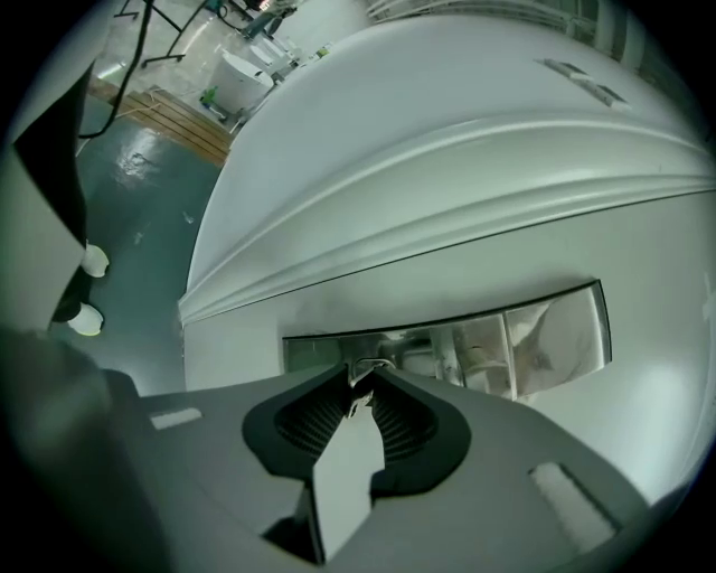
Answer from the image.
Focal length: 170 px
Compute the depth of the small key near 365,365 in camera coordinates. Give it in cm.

Roughly 13.7 cm from the viewpoint.

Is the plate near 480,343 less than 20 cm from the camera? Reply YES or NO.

YES

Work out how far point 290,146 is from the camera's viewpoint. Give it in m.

0.291 m, roughly.

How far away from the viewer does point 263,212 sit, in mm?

It's about 263 mm away.

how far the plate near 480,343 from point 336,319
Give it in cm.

It comes to 12.5 cm.

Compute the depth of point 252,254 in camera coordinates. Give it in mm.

Around 251 mm.

